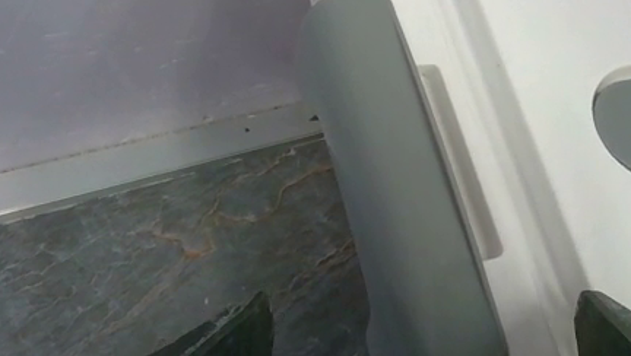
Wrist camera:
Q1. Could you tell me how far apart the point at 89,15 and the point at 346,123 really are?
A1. roughly 150 mm

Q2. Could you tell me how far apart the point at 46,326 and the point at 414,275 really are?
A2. roughly 201 mm

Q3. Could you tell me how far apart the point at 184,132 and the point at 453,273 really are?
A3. roughly 216 mm

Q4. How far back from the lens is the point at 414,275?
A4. roughly 132 mm

